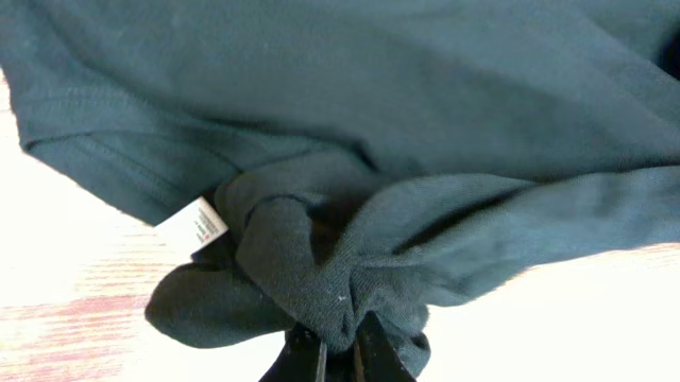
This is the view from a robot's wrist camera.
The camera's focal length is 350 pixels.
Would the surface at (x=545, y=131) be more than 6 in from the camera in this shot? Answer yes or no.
yes

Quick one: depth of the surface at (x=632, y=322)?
approximately 35.0 cm

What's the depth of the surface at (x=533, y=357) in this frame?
approximately 31.6 cm

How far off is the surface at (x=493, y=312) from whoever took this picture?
approximately 29.6 cm

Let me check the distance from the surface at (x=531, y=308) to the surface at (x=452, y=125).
approximately 19.3 cm

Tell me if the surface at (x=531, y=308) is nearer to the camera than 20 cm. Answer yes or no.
no

